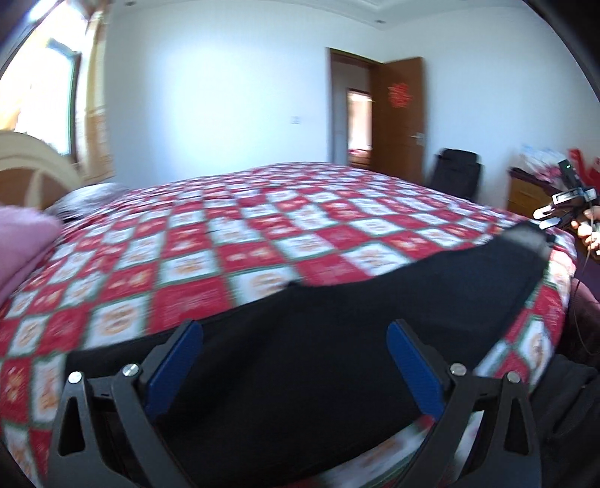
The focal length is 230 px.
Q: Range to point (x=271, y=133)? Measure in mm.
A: Around 2172 millimetres.
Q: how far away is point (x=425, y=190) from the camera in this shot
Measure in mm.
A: Around 848 millimetres.
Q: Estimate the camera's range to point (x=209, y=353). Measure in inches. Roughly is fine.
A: Around 6 inches.
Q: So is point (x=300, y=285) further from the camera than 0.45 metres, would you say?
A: No.
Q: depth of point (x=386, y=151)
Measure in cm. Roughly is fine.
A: Around 258 centimetres.
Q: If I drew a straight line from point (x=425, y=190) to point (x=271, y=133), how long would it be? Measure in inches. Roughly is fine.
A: Around 73 inches.
